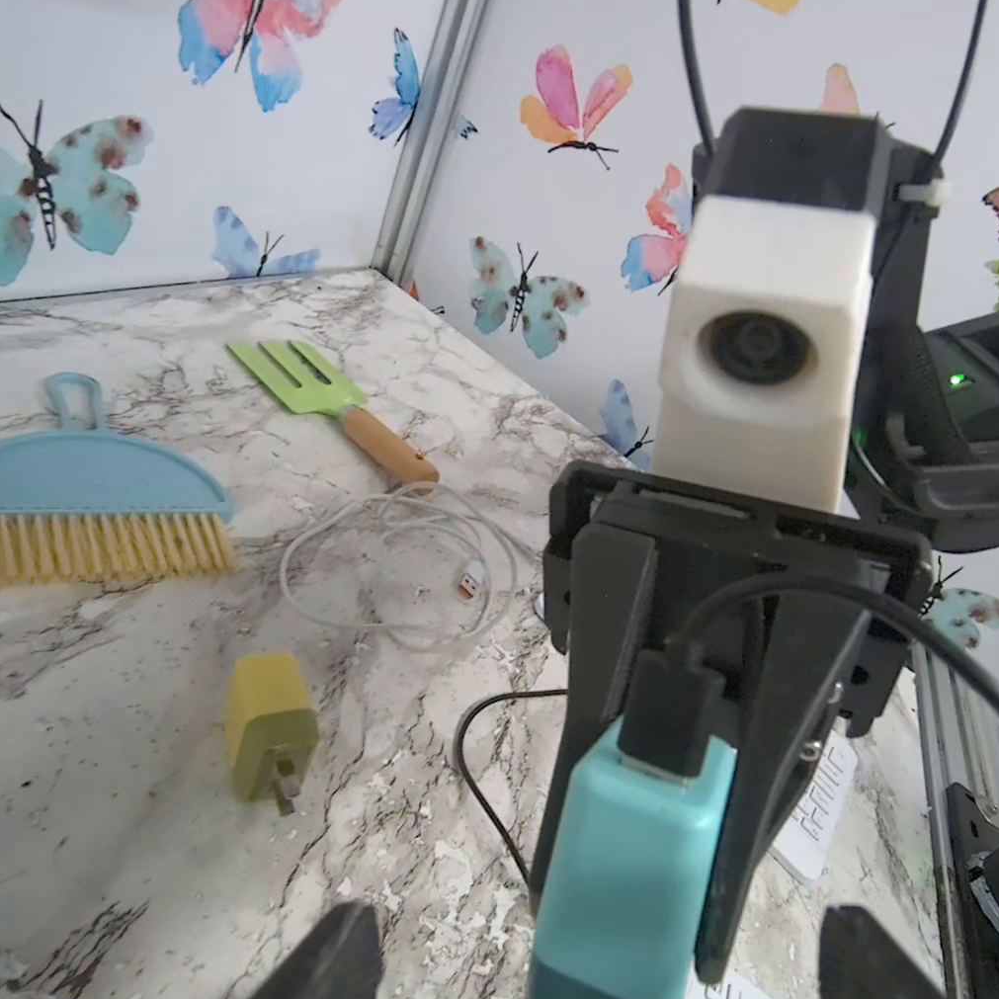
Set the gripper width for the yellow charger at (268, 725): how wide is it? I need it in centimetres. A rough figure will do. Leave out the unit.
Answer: 4
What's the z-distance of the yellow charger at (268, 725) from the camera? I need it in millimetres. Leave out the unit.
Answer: 278
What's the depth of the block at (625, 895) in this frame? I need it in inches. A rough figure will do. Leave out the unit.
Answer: 4
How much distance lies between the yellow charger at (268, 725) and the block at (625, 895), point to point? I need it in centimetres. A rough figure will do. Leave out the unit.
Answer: 23
